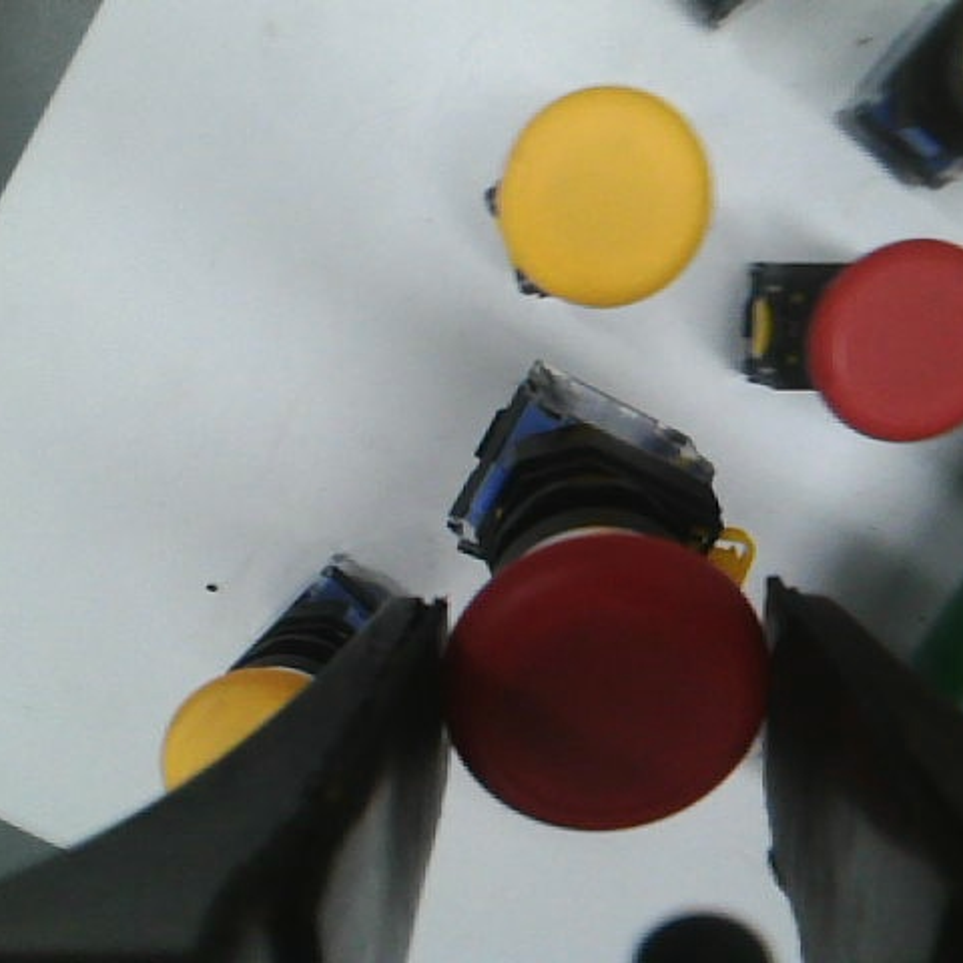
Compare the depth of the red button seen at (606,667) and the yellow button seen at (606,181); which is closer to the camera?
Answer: red button
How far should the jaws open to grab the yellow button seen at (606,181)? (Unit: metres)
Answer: 0.039
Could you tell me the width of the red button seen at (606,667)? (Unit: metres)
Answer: 0.038
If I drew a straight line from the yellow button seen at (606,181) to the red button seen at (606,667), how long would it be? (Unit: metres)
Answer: 0.092
